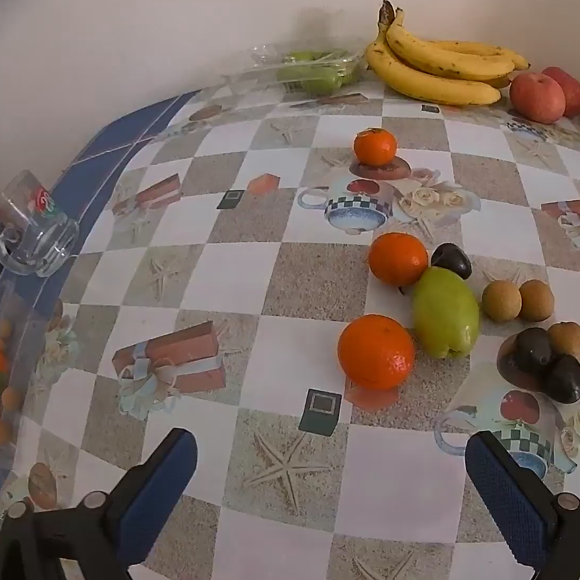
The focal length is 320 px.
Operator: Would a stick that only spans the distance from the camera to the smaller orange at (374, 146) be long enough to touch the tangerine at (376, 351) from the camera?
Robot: Yes
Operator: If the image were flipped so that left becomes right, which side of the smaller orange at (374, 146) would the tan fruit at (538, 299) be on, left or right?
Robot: Left
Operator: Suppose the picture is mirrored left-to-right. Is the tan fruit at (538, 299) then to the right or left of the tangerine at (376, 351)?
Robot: Left
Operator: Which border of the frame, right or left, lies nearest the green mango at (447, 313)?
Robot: Right
